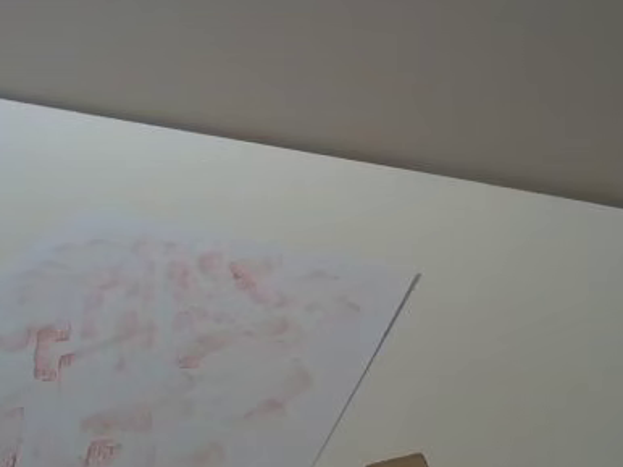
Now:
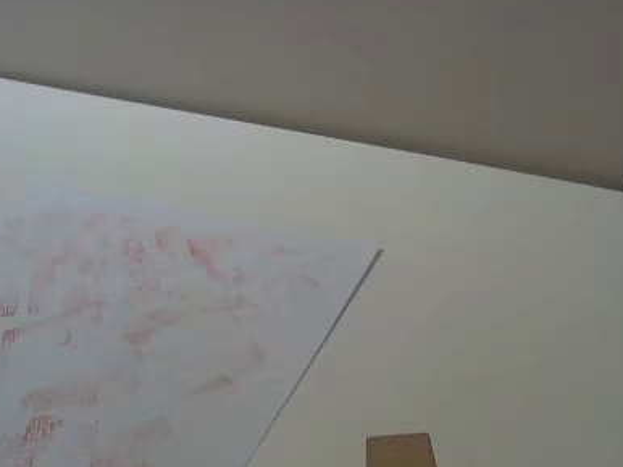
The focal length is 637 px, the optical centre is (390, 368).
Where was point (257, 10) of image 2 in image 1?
[292, 40]
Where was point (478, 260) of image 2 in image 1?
[513, 284]
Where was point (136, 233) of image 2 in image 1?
[180, 258]
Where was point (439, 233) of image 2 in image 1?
[474, 257]
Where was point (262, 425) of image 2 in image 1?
[312, 449]
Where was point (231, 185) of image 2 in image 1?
[268, 209]
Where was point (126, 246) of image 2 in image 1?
[171, 271]
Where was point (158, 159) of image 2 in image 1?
[197, 184]
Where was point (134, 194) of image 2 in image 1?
[176, 220]
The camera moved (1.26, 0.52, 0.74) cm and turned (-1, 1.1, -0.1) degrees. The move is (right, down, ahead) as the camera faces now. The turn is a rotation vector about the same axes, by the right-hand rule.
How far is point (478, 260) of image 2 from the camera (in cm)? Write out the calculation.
In image 1: (513, 284)
Lens distortion: small
With the camera's turn undone = (513, 284) rotated by (1, -1.1, 0.1) degrees = (501, 273)
Shift in x = 501 - 478 = 23 px
Pixels from centre = 501 - 390 = 111 px
Depth = (focal length · move right - pixels from centre · move ahead) / shift = (637 · 1.26 - 111 · 0.74) / 23 = (802.62 - 82.14) / 23 = 720.48 / 23 = 31.3 cm
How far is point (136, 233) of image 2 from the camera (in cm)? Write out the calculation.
In image 1: (180, 258)
Lens distortion: small
With the camera's turn undone = (180, 258) rotated by (1, -1.1, 0.1) degrees = (166, 245)
Shift in x = 166 - 136 = 30 px
Pixels from centre = 166 - 390 = -224 px
Depth = (focal length · move right - pixels from centre · move ahead) / shift = (637 · 1.26 - (-224) · 0.74) / 30 = (802.62 - (-165.76)) / 30 = 968.38 / 30 = 32.3 cm
